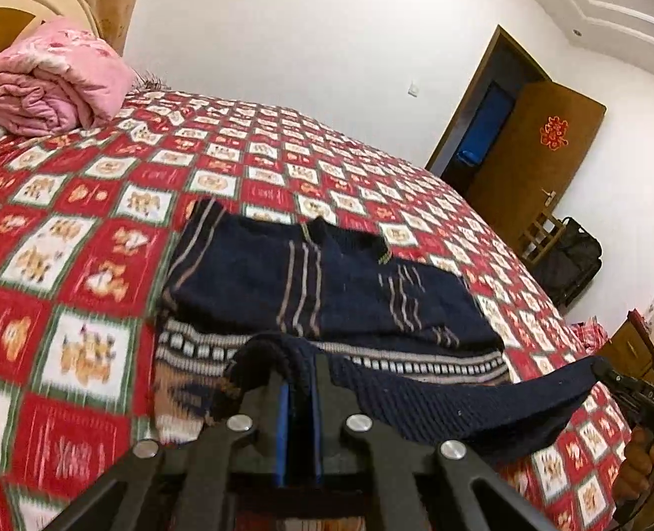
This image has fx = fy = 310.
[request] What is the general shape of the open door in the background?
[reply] Rectangular
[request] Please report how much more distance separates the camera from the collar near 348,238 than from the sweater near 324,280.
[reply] 14.0 cm.
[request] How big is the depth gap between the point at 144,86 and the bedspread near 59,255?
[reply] 67.0 cm.
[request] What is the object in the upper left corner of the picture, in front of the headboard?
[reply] It is a folded pink quilt or blanket.
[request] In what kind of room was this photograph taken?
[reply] A bedroom
